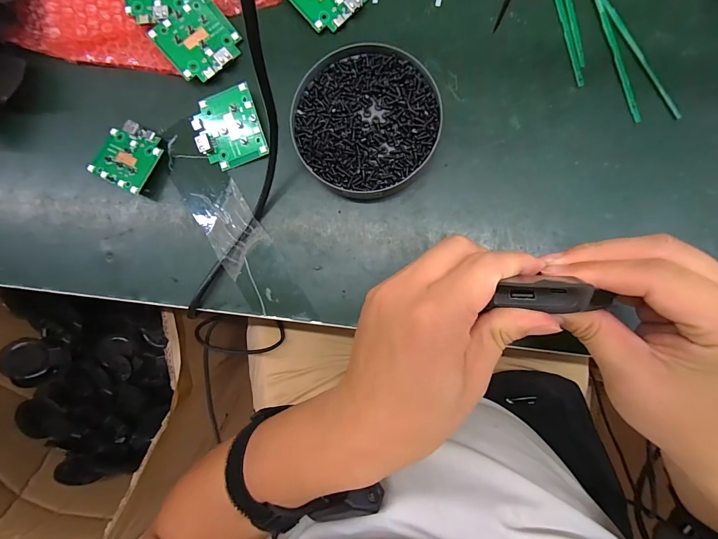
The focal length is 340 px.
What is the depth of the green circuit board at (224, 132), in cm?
28.0
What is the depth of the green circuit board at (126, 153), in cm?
28.8
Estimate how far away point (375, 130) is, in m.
0.26
